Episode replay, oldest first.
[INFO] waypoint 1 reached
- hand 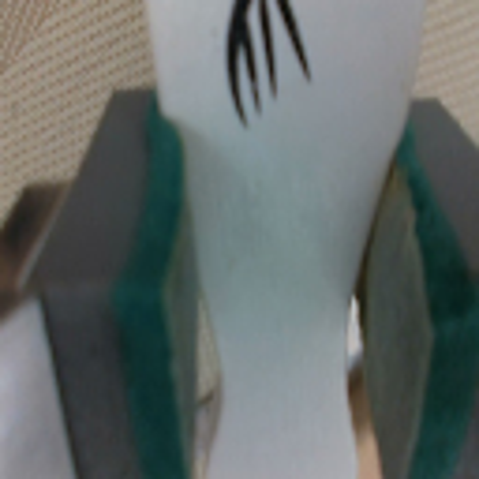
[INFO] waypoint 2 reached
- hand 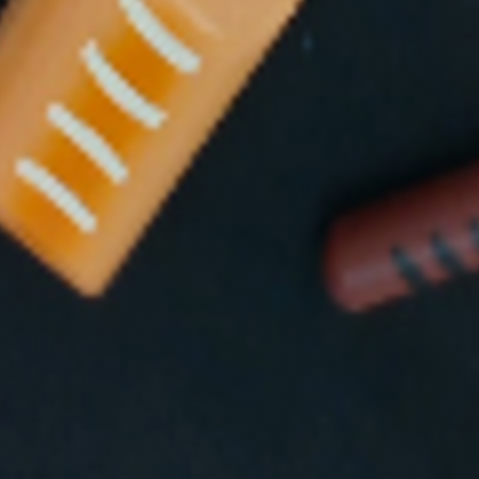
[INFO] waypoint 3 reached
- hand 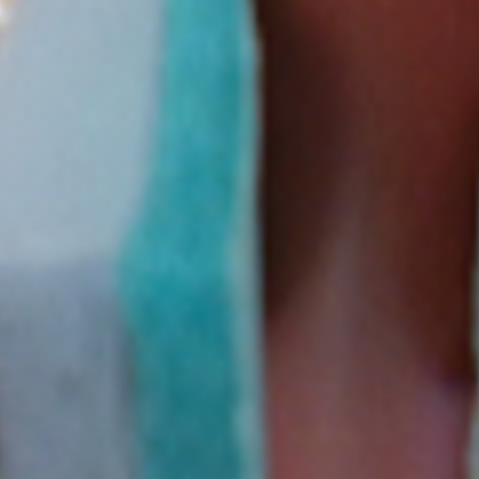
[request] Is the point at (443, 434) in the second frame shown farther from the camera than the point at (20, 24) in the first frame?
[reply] Yes.
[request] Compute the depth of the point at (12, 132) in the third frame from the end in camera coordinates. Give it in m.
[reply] ~0.128 m.
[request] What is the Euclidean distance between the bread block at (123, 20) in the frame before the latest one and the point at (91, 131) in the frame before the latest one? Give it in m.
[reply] ~0.024 m.
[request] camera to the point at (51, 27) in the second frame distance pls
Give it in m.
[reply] ~0.219 m.
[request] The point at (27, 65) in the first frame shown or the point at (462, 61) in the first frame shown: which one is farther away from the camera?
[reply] The point at (462, 61) in the first frame shown.
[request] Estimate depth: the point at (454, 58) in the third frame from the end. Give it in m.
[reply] ~0.142 m.
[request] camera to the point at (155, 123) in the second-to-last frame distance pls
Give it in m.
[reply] ~0.224 m.
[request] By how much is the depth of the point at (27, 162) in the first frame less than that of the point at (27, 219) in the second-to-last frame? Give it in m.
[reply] 0.109 m.
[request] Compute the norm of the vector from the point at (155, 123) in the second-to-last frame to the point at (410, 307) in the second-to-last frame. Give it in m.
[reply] ~0.093 m.
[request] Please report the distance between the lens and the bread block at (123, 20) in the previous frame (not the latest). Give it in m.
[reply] ~0.213 m.
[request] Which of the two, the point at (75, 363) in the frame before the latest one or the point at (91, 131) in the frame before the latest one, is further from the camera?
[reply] The point at (75, 363) in the frame before the latest one.
